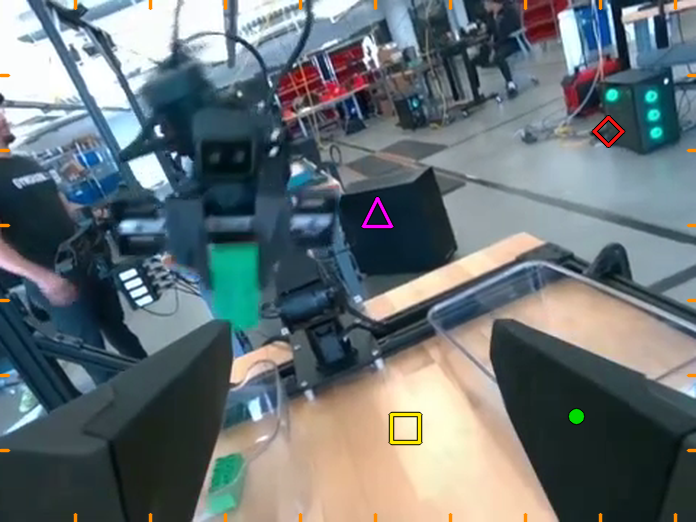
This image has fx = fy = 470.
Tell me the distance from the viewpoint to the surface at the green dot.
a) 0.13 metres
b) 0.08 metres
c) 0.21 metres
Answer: b
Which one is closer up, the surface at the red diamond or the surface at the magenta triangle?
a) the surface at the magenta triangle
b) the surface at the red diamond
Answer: a
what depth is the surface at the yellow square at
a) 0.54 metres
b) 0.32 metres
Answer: a
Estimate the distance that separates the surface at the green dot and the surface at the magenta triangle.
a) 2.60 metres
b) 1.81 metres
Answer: a
